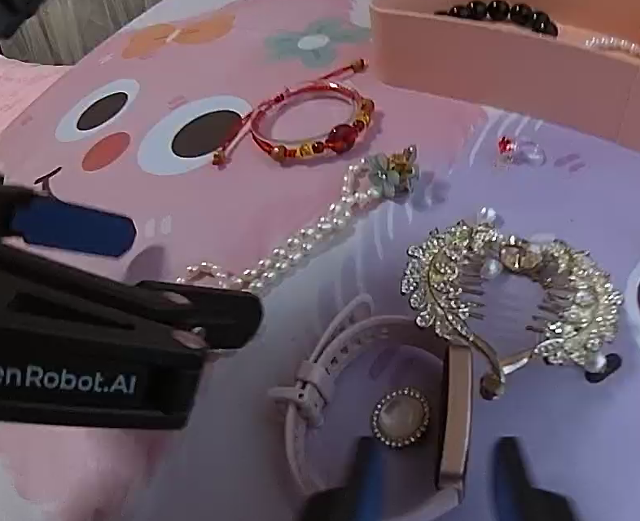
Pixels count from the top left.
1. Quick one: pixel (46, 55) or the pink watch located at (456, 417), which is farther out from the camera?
The farther one is pixel (46, 55).
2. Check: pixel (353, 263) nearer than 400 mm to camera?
Yes.
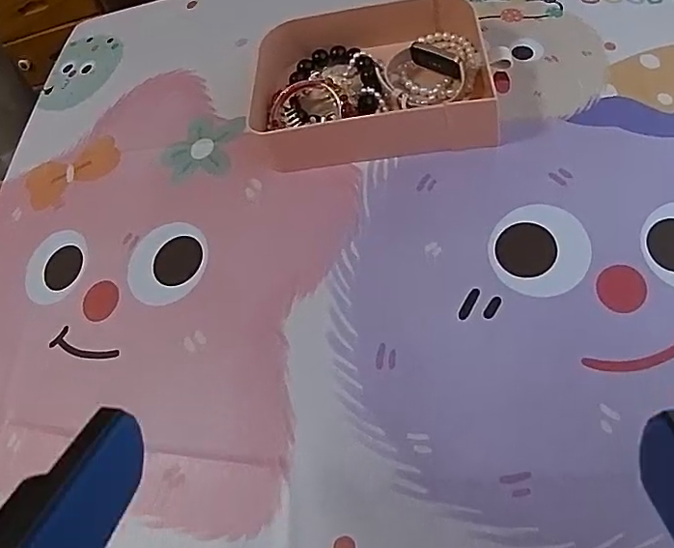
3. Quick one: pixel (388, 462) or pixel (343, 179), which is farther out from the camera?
The farther one is pixel (343, 179).
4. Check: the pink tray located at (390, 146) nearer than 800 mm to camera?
Yes.
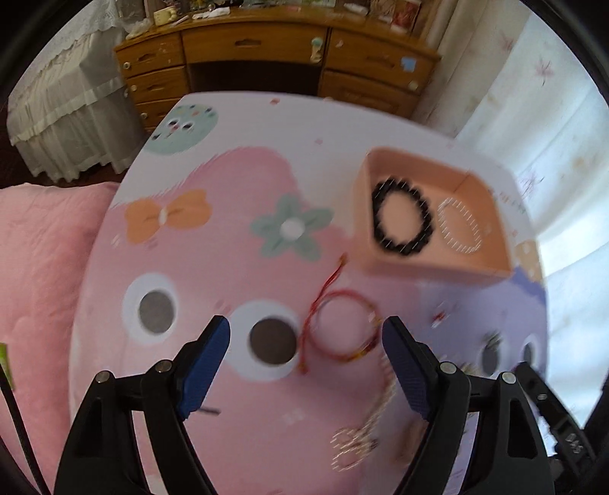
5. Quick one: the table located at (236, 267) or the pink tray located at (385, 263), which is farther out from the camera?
The farther one is the table.
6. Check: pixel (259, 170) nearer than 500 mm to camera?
Yes.
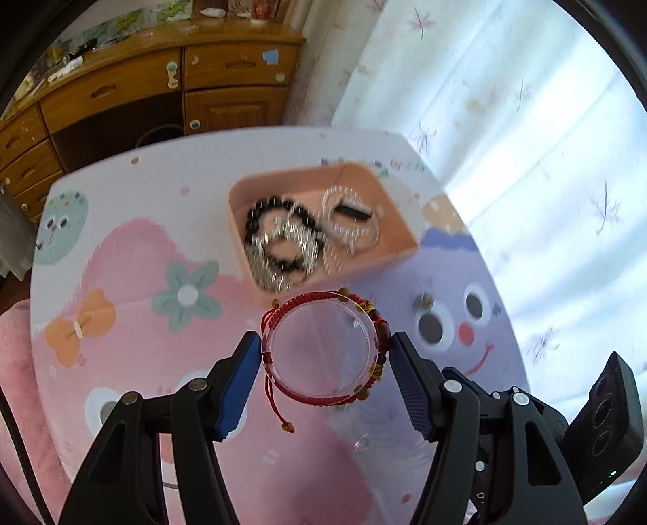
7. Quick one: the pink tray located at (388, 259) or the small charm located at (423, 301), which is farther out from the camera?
The farther one is the small charm.
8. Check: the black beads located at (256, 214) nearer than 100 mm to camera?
No.
